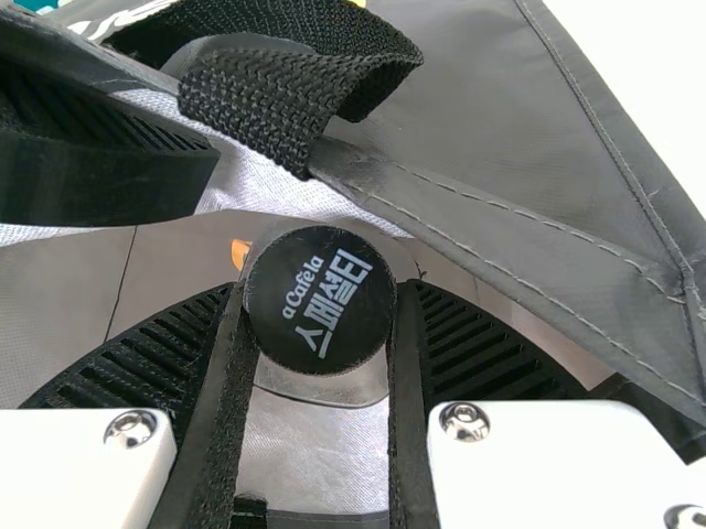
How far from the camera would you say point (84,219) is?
~10.1 centimetres.
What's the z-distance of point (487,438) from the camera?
~6.2 centimetres.
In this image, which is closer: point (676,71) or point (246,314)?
Point (246,314).
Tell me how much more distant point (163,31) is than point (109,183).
~6.1 centimetres.
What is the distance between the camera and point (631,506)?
~5.2 centimetres.
